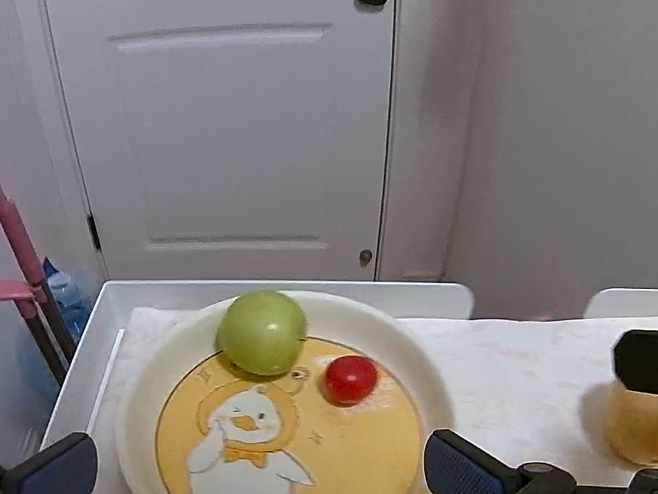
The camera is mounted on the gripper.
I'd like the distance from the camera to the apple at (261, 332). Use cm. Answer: About 33.5 cm.
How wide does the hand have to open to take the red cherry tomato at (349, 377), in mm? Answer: About 34 mm.
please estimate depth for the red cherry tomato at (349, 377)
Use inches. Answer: About 13.1 in.
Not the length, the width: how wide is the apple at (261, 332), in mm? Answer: About 53 mm.
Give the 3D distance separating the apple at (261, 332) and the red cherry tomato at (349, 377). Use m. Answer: About 0.062 m.
